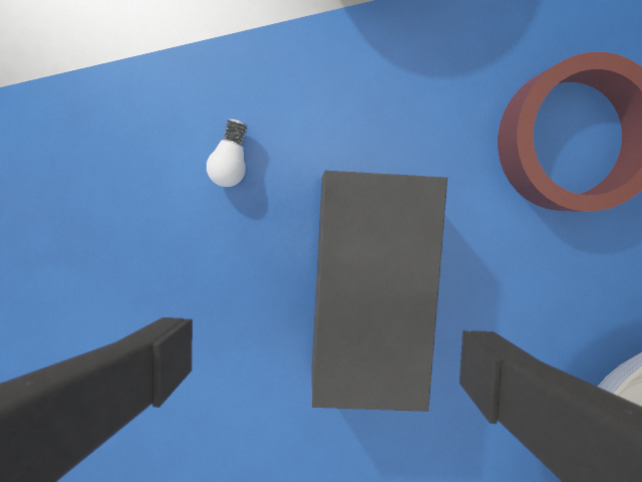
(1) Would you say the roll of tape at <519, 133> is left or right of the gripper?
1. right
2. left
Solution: 1.
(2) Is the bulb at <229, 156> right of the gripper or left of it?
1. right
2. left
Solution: 2.
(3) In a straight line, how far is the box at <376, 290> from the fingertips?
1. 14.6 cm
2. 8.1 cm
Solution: 2.
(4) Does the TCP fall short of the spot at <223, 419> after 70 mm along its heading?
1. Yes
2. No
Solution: 1.
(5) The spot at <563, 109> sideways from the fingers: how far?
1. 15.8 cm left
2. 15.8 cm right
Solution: 2.
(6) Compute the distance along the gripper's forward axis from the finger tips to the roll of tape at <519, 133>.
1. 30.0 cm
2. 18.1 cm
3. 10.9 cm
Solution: 3.
